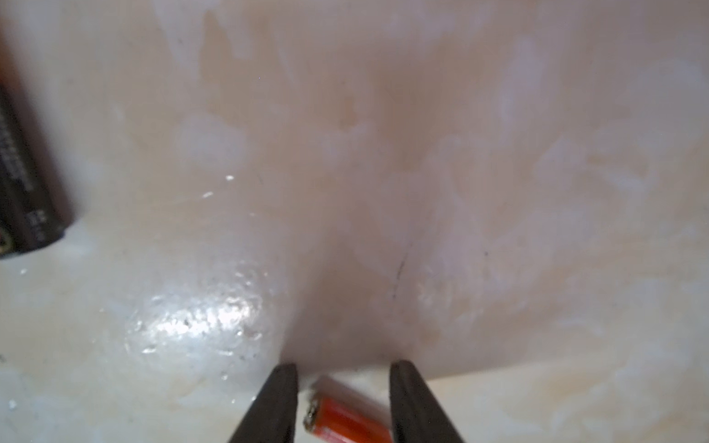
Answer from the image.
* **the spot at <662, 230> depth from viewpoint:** 94 mm
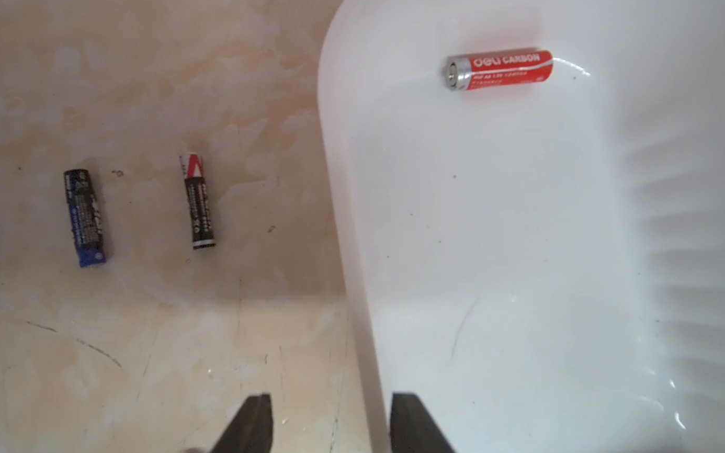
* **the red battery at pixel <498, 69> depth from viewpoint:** 172 mm
